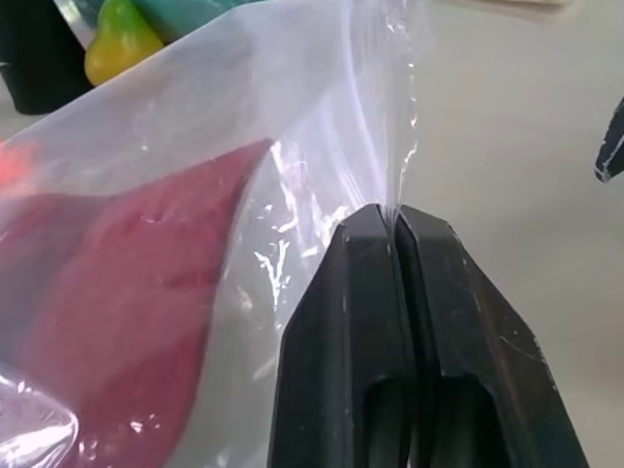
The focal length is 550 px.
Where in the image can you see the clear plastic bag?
[314, 73]

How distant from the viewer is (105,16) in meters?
0.353

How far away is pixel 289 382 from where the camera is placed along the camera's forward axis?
6.3cm

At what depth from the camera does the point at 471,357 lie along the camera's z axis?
0.202ft

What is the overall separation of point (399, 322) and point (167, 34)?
0.357 m

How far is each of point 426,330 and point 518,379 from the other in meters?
0.011

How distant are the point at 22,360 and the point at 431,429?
0.479ft

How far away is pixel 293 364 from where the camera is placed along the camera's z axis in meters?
0.065

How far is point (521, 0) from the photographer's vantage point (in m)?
0.378

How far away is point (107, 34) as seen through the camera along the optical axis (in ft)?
1.140

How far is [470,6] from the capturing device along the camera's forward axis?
0.391 meters

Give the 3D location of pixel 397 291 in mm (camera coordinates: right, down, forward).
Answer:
(11, 7, 70)

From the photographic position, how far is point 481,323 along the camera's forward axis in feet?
0.213

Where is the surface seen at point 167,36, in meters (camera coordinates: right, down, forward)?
(-0.099, -0.136, 0.373)
